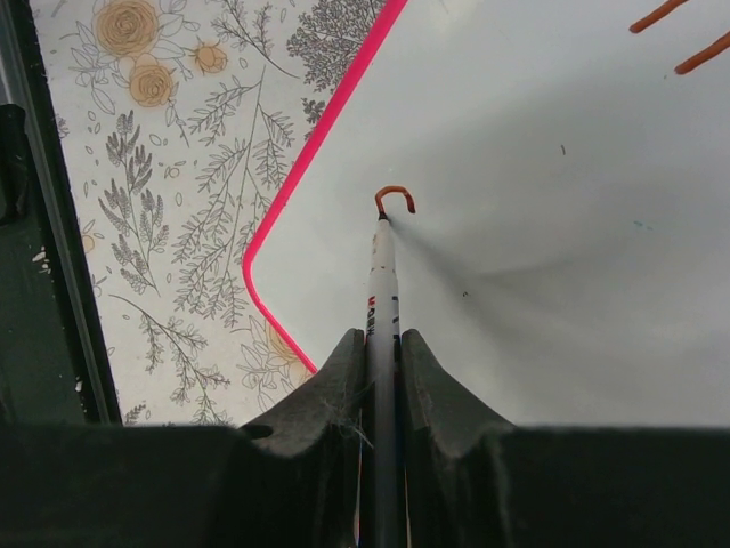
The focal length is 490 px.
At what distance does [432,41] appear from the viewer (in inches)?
5.64

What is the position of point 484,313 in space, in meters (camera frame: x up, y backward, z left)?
(-0.014, -0.177, -0.043)

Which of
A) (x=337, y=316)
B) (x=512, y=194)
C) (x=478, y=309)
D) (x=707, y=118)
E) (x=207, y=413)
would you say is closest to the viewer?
(x=707, y=118)

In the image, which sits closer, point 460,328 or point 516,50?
point 516,50

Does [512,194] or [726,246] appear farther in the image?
[512,194]

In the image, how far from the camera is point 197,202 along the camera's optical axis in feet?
0.98

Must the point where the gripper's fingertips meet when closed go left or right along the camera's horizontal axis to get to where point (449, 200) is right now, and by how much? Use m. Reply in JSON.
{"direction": "right", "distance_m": 0.023}

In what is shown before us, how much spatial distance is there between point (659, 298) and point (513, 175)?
0.180 ft

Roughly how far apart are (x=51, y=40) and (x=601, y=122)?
13.11 inches

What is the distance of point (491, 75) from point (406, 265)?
0.250 ft

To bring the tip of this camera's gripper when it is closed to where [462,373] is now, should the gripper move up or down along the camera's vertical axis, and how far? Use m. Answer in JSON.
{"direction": "down", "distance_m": 0.020}

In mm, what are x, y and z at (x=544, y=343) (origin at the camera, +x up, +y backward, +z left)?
(-24, -167, -62)

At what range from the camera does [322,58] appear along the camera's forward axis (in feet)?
0.99

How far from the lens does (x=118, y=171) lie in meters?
0.30

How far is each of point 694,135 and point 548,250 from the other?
0.05 meters

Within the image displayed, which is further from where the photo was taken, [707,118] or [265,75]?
[265,75]

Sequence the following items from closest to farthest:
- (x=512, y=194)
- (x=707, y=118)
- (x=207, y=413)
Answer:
1. (x=707, y=118)
2. (x=512, y=194)
3. (x=207, y=413)

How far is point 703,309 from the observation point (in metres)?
0.13

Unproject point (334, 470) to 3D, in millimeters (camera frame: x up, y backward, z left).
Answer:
(-26, -65, 4)

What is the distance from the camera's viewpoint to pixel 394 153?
0.17m

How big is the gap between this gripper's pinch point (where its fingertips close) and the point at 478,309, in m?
0.05

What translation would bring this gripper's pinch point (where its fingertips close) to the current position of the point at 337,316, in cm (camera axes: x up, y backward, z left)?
(0.0, -7.9, 1.8)

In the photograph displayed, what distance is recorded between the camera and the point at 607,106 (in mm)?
123

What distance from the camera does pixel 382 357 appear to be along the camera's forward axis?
0.13 metres

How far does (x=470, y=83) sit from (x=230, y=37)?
219 mm

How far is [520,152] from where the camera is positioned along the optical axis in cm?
14.2

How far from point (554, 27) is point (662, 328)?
89mm
